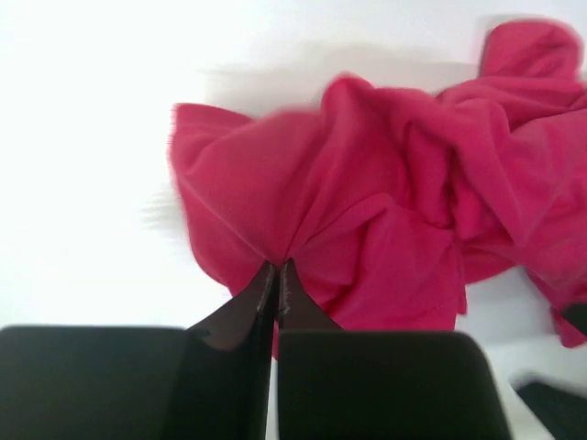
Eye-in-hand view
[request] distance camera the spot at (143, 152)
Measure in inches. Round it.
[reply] Approx. 8 inches
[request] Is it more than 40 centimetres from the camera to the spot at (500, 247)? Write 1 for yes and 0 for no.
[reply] 0
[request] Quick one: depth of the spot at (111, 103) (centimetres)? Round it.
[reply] Approx. 20 centimetres
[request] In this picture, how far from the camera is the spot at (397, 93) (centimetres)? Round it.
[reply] Approx. 19 centimetres
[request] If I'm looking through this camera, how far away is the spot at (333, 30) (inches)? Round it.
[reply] Approx. 9 inches
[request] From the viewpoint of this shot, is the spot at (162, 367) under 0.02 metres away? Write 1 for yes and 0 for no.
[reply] 0
